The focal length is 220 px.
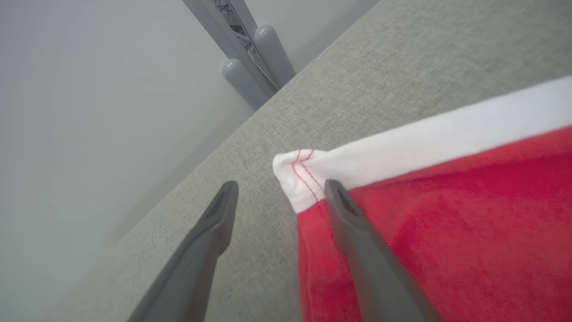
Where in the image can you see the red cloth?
[447, 214]

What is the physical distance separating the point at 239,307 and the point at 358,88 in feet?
0.447

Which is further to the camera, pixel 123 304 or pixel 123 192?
pixel 123 192

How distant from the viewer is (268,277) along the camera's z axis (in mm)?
107

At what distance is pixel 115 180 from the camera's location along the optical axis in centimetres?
37.5

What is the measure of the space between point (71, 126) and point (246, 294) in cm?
33.8

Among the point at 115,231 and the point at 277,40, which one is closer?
the point at 277,40

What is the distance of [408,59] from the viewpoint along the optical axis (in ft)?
0.412

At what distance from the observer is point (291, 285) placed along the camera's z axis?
0.102 m

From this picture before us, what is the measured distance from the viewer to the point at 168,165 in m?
0.426

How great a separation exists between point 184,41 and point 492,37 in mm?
335

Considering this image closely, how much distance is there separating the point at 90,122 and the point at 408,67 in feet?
1.236

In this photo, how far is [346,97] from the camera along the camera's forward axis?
0.132 m

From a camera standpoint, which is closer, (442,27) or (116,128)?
(442,27)

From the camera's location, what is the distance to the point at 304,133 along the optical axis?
0.438ft

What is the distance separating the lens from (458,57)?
0.115m

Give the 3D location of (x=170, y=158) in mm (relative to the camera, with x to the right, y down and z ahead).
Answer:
(-221, -25, 418)

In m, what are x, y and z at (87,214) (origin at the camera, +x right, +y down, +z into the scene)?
(-0.359, 0.077, 0.383)
